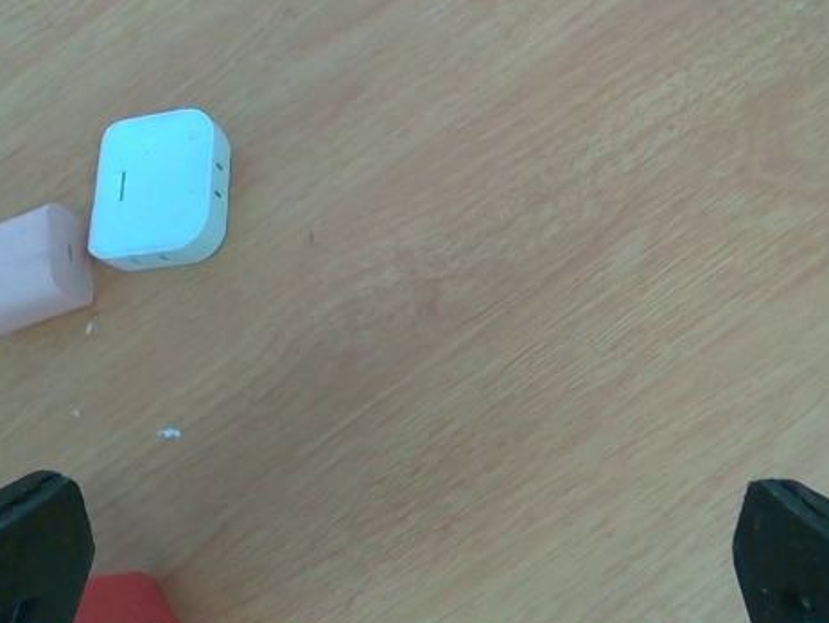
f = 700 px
Q1. Looking at the picture, what's the actual width of the white adapter at pixel 165,164? Use mm. Roughly is fine.
A1. 56 mm

Q2. Looking at this photo, what's the depth of the white adapter at pixel 165,164? Use mm. Roughly is fine.
A2. 287 mm

